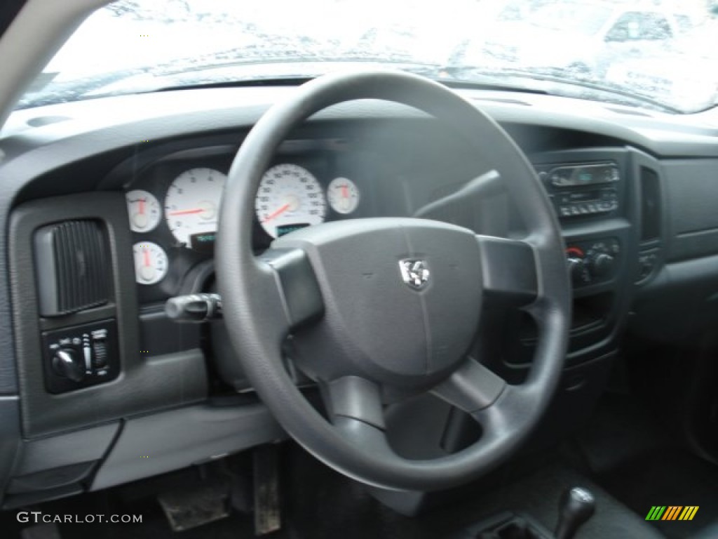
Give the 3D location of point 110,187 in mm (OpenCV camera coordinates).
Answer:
(-426, -140, 1348)

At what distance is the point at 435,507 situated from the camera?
1980 millimetres

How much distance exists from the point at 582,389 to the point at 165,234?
1188mm

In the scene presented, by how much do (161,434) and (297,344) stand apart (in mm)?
475

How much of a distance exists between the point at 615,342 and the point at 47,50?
155 cm

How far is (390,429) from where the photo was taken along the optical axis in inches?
70.7

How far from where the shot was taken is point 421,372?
1.19 m

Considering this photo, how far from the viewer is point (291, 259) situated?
114 cm

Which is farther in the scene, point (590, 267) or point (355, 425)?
point (590, 267)

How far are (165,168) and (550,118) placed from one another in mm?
832

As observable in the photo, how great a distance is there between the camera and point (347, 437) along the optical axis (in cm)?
111

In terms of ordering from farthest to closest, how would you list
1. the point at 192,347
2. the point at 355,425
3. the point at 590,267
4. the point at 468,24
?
the point at 468,24
the point at 590,267
the point at 192,347
the point at 355,425

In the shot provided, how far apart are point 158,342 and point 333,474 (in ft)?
2.45

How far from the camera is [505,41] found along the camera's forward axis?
225 centimetres

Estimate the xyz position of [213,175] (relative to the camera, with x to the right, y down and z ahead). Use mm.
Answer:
(-269, -173, 1454)

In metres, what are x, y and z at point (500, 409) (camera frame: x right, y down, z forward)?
(0.23, 0.22, 1.26)

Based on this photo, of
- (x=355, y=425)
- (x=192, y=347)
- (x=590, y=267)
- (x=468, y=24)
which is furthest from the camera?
(x=468, y=24)

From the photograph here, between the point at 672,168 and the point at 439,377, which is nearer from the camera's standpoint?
the point at 439,377

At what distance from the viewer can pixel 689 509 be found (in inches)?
86.7

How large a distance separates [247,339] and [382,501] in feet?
3.67

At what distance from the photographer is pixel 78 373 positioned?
1323 millimetres

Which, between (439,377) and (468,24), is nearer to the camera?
(439,377)

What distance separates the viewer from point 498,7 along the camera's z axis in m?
2.24
